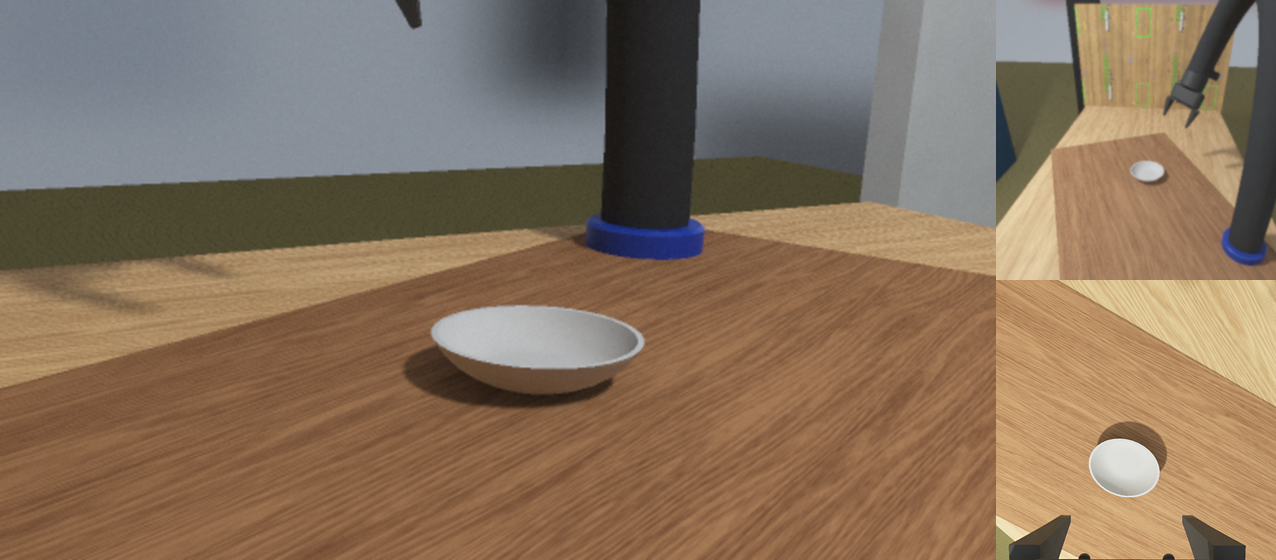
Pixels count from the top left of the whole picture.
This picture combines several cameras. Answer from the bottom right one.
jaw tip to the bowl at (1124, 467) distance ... 189 mm
